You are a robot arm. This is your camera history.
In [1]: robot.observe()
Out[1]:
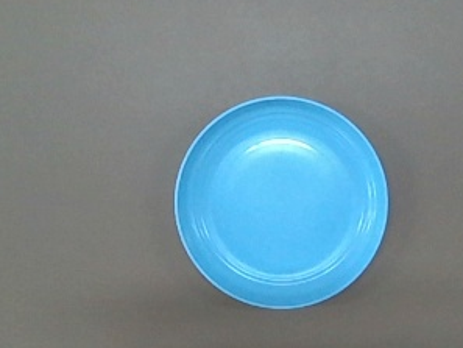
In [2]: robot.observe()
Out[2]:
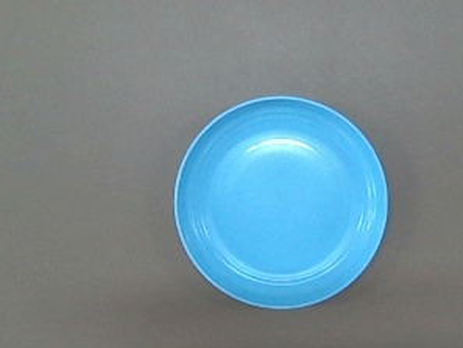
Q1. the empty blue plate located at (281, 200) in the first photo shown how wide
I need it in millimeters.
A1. 199

